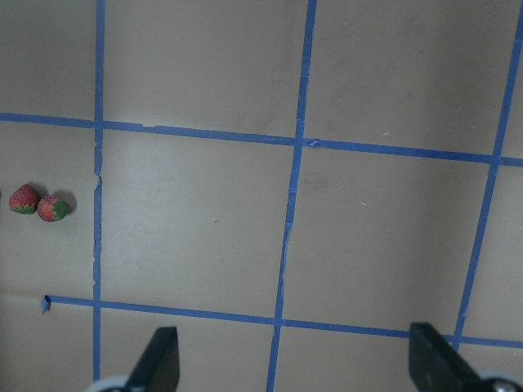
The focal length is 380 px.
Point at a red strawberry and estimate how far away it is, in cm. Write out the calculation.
Position in the image: (24, 200)
Edges: (15, 192), (34, 211)
Size in the image = √((34 − 15)² + (211 − 192)²) = 27 px
Physical size ≈ 3.2 cm
Distance = focal length × physical size / size in the image = 380 × 3.2 / 27 = 45.0 cm
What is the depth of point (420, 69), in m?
0.437
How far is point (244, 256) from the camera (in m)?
0.490
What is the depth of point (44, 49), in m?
0.449
